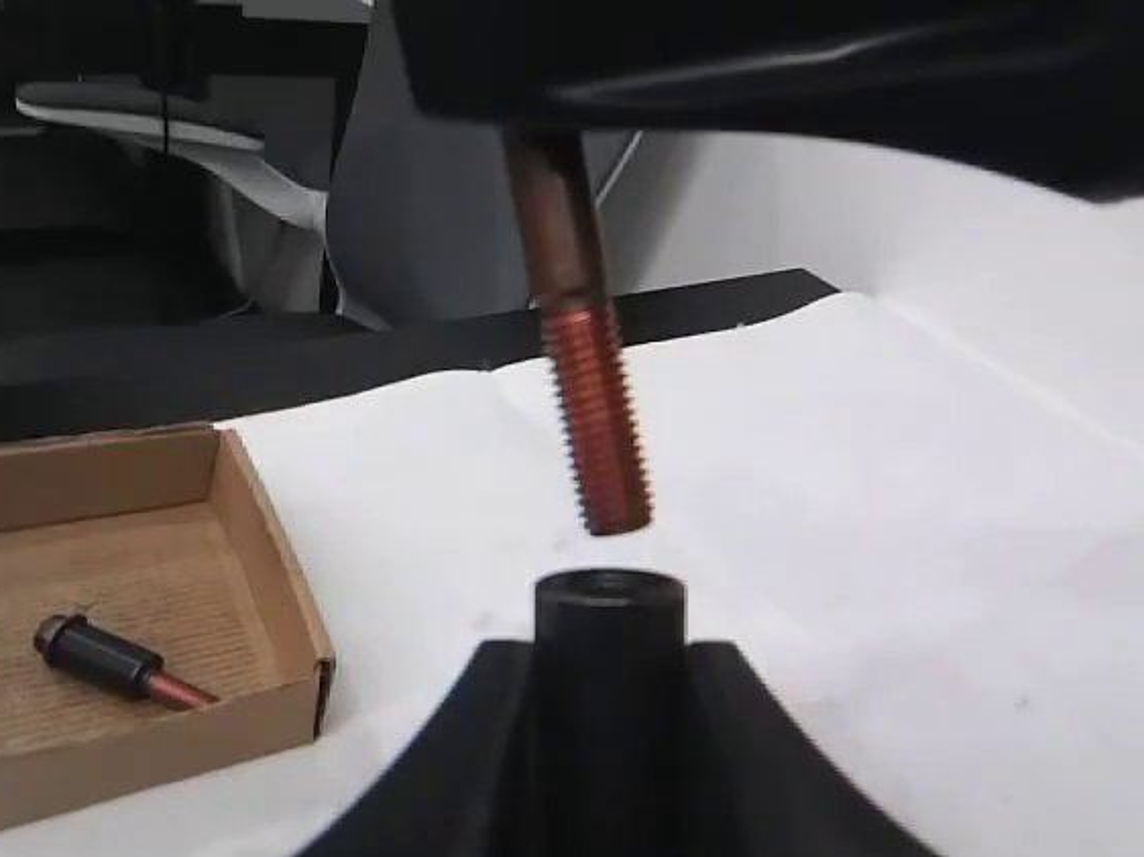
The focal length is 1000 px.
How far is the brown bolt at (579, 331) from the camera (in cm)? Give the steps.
True span: about 4.5 cm
Edge pixels: (540, 133), (619, 534)
Span in pixels = sqrt((619 - 540)^2 + (534 - 133)^2) = 409 px
Distance from the camera = focal length * true span / span in pixels = 1000 * 4.5 / 409 = 11.0 cm
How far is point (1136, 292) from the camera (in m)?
0.682
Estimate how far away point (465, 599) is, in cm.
44.8
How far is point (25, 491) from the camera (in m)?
0.421
